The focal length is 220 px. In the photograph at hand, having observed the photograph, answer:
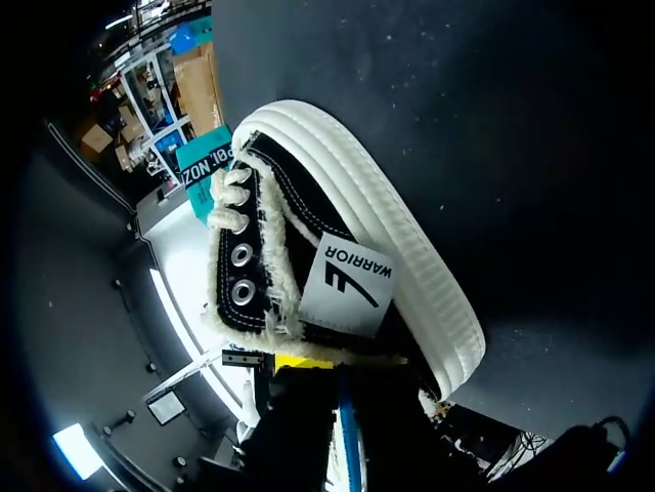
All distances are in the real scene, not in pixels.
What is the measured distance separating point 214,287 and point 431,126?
0.118 metres

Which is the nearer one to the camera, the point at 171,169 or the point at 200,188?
the point at 200,188

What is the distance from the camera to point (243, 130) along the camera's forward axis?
11.6cm

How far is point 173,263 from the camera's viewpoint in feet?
7.612

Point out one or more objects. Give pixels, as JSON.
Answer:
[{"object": "black fleece-lined shoe", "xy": [348, 236]}]

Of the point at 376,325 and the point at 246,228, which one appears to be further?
the point at 246,228

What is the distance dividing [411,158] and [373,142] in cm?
2.5

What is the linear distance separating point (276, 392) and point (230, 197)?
4.11 inches

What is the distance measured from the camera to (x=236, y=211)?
109mm

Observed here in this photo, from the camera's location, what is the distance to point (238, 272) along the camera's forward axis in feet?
0.316

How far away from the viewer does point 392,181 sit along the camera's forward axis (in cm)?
10.3

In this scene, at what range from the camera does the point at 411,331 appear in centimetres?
8.3

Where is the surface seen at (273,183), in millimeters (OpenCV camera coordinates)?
(-36, -41, 106)

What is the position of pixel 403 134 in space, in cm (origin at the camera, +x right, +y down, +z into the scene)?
(2.7, -5.4, 7.9)

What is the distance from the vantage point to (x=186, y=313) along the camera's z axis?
7.486ft

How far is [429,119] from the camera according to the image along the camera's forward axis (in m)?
0.063

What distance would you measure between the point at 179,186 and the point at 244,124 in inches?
135.46

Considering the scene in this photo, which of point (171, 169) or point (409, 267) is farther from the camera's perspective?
point (171, 169)
